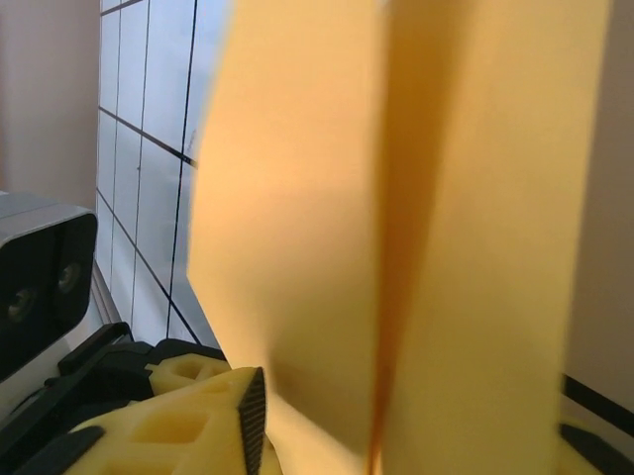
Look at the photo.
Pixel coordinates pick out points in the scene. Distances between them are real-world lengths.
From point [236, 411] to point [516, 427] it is 5 centimetres.
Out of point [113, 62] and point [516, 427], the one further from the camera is point [113, 62].
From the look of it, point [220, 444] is 6 centimetres from the camera.
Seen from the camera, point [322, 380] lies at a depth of 9 centimetres.
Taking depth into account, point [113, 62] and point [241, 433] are 44 centimetres apart.
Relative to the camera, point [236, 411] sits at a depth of 7 centimetres.
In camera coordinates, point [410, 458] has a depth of 7 centimetres.
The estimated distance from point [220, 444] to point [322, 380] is 4 centimetres.
